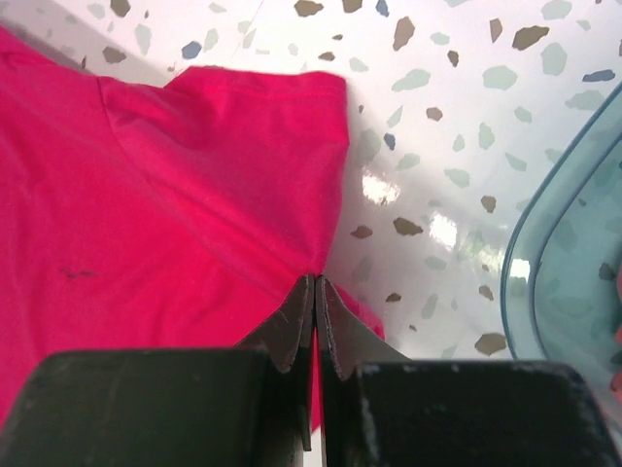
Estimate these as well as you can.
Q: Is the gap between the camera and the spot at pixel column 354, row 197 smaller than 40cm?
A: Yes
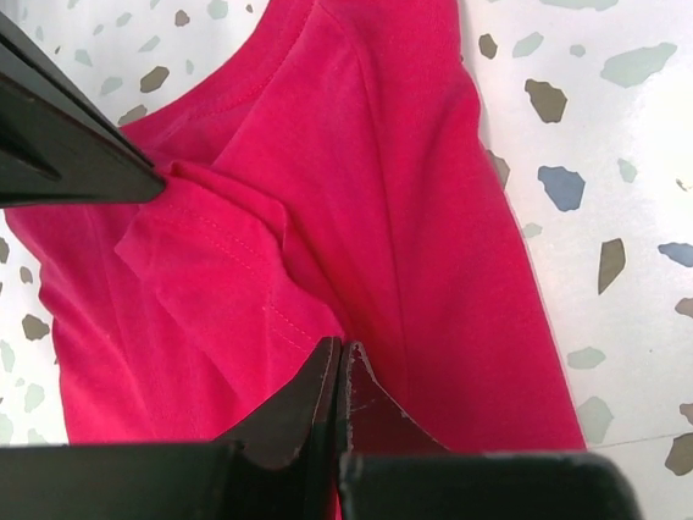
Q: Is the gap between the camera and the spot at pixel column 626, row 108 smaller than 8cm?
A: No
